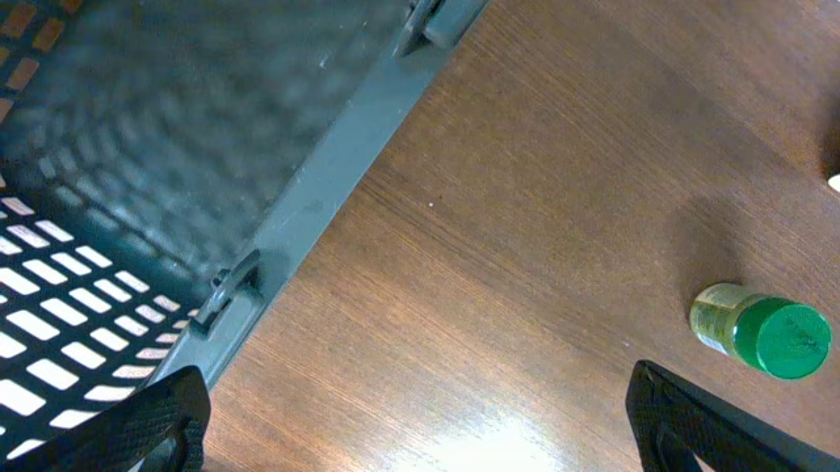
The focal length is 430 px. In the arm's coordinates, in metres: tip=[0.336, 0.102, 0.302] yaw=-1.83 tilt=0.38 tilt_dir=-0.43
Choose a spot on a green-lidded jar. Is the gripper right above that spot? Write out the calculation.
Green-lidded jar: at (763, 328)
Spot straight below the gripper: (397, 246)
Offset right in the image ≈ 0.303 m
Offset up in the image ≈ -0.061 m
Image right, in the arm's axes = (cos(yaw), sin(yaw)) = (cos(-1.83), sin(-1.83)) = (-0.256, -0.967)
Image up, in the arm's axes = (-sin(yaw), cos(yaw)) = (0.967, -0.256)
Move = offset right × image right + offset up × image up = 0.303 × (-0.256, -0.967) + (-0.061) × (0.967, -0.256) = (-0.137, -0.277) m
New position = tip + move = (0.336, 0.102) + (-0.137, -0.277) = (0.199, -0.175) m
Length of the move = √((-0.137)² + (-0.277)²) = 0.309 m
Lined up (within 0.02 m)? 0.309 ≥ 0.02, so no
